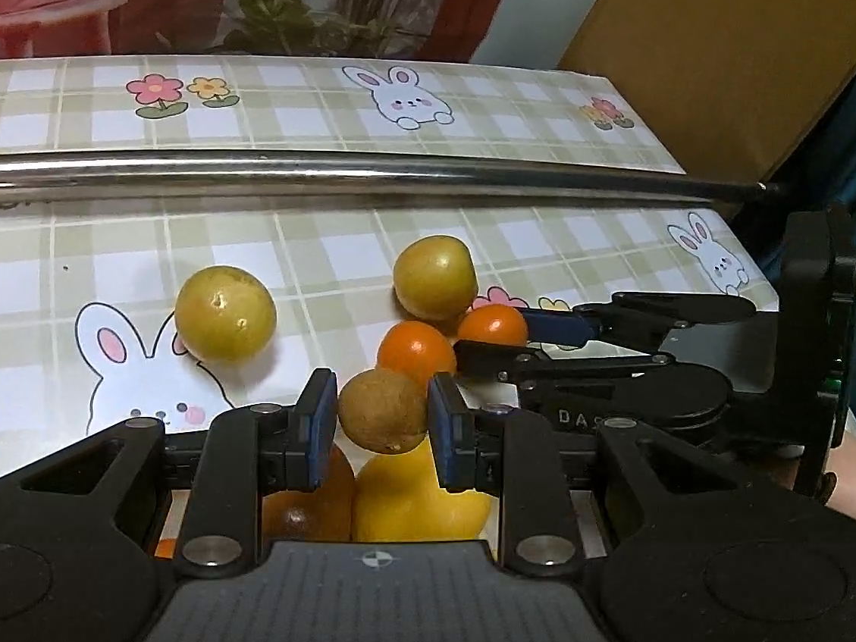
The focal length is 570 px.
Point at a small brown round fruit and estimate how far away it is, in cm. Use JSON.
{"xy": [383, 408], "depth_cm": 14.0}
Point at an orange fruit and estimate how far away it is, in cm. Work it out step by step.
Position in the image: (412, 350)
Opposite edges: (384, 336), (456, 368)
Size in the image = √((456 − 384)² + (368 − 336)²) = 79 px
True size ≈ 3.8 cm
Distance from the camera = focal length × true size ÷ size in the image = 570 × 3.8 ÷ 79 = 27.4 cm
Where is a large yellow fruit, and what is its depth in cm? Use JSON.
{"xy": [399, 500], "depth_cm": 18.5}
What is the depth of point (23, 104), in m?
0.330
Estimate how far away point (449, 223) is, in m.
0.380
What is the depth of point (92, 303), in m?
0.259
